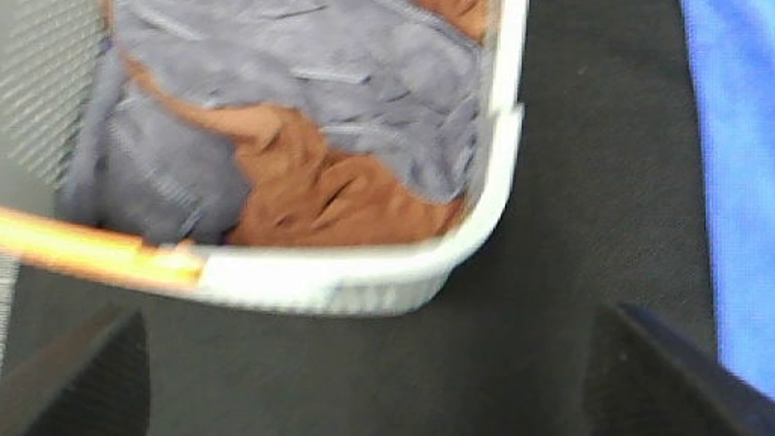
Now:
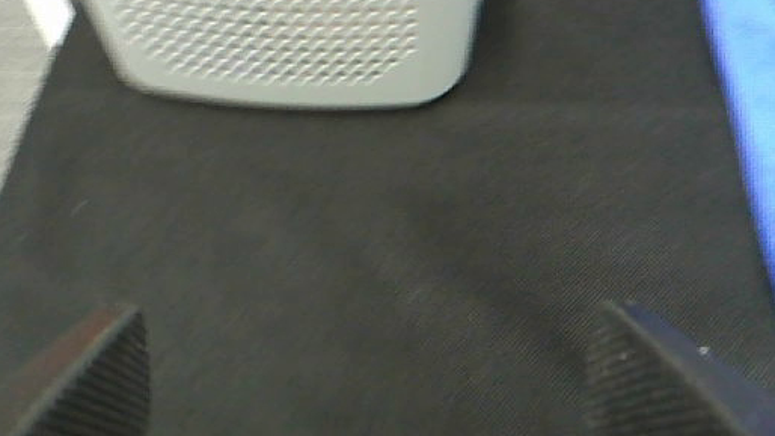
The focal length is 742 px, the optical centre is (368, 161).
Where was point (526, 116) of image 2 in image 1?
[506, 333]
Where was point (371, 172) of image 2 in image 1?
[349, 400]
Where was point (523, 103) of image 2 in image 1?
[504, 314]
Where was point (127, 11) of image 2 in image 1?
hidden
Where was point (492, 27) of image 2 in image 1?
hidden
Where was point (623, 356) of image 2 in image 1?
on the gripper
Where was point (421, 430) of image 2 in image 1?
out of view
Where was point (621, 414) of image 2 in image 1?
on the gripper
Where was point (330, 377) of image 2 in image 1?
out of view
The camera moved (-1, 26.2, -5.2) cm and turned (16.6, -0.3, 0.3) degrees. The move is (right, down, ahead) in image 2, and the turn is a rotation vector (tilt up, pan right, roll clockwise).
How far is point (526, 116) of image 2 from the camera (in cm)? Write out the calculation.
In image 1: (506, 333)
Lens distortion: small
Corrected for the turn = (506, 333) rotated by (-16.6, 0.3, -0.3) degrees = (529, 583)
Shift in y = 583 − 116 = 467 px
Pixels from centre = 583 − 161 = 422 px
Depth = (focal length × move down − pixels from centre × move ahead) / shift = (742 × 26.2 − 422 × (-5.2)) / 467 = (19440.4 − (-2194.4)) / 467 = 21634.8 / 467 = 46.3 cm
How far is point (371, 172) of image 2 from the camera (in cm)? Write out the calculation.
In image 1: (349, 400)
Lens distortion: small
Corrected for the turn = (349, 400) rotated by (-16.6, 0.3, -0.3) degrees = (352, 670)
Shift in y = 670 − 172 = 498 px
Pixels from centre = 670 − 161 = 509 px
Depth = (focal length × move down − pixels from centre × move ahead) / shift = (742 × 26.2 − 509 × (-5.2)) / 498 = (19440.4 − (-2646.8)) / 498 = 22087.2 / 498 = 44.4 cm
